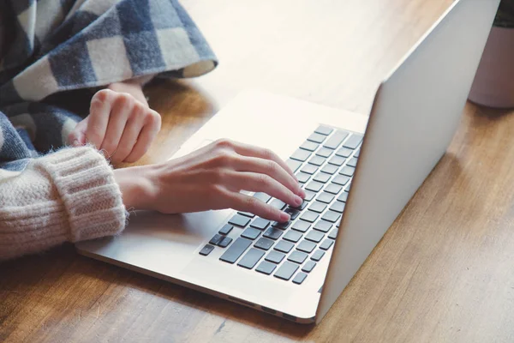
Q: I'm curious how long the white knit sweater cuff is. (Unit: centimetres) Just the number.
A: 11
Q: In this picture, how far from the camera is the laptop keyboard in centimetres? Just the number.
A: 127
